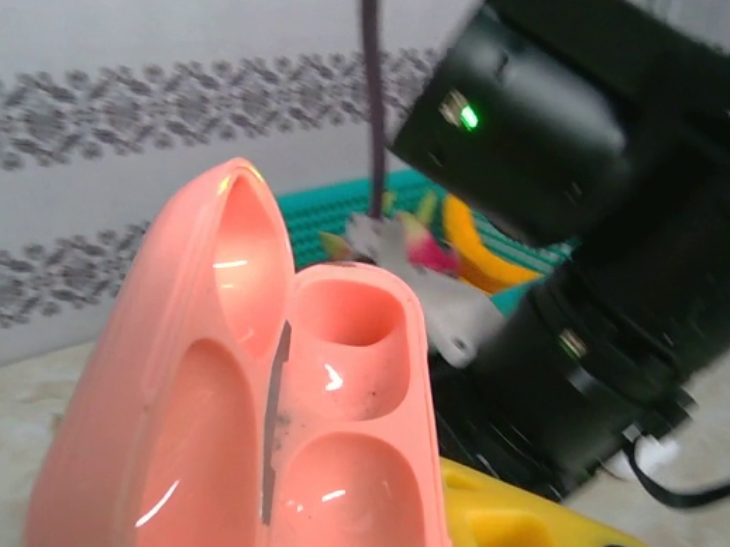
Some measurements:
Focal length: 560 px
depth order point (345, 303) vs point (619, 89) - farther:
Point (619, 89)
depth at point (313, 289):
0.084 metres
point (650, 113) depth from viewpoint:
0.145 metres
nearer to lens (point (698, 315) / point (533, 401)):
Point (698, 315)
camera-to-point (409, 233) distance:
0.475 metres
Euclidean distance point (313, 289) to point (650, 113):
0.110 metres
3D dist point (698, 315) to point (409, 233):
0.327 metres
